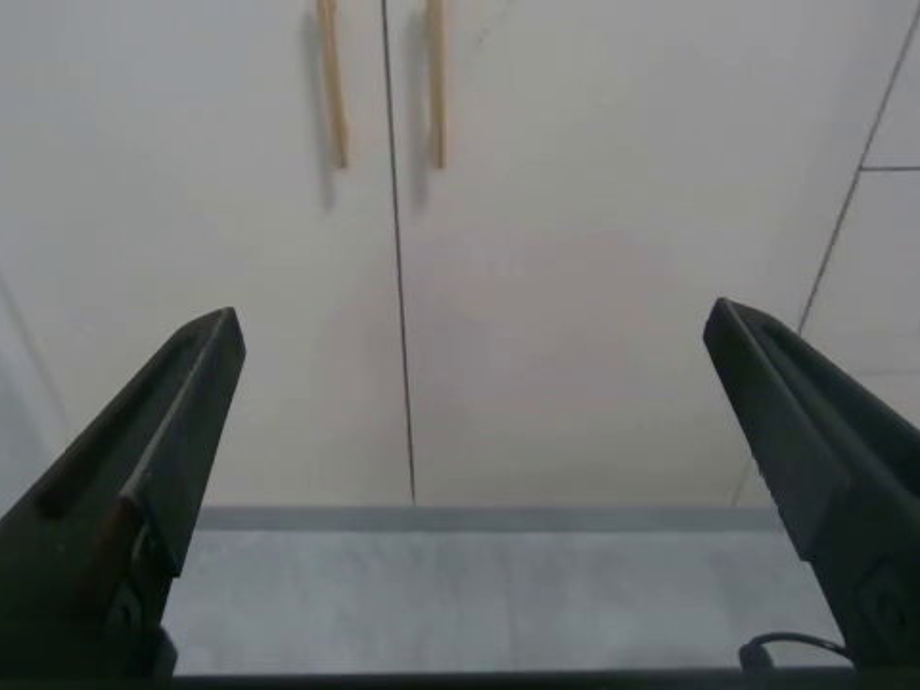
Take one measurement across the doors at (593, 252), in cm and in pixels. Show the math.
Physical size ~ 40.0 cm
Edges: (405, 252), (823, 252)
Size in the image = 823 - 405 = 418 px
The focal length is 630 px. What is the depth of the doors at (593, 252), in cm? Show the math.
Distance from the camera = focal length * physical size / size in the image = 630 * 40.0 / 418 = 60.3 cm
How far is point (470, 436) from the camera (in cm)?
74.0
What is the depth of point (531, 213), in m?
0.569
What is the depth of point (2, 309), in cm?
61.5
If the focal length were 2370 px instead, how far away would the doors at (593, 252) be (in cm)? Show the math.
Distance from the camera = focal length * physical size / size in the image = 2370 * 40.0 / 418 = 226.8 cm
